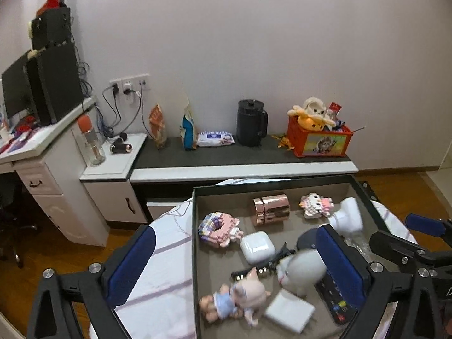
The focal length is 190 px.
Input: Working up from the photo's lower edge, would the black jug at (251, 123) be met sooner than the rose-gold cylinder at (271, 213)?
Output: No
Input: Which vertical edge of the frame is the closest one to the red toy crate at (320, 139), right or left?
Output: Right
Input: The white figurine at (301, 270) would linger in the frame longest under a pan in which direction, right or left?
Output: Right
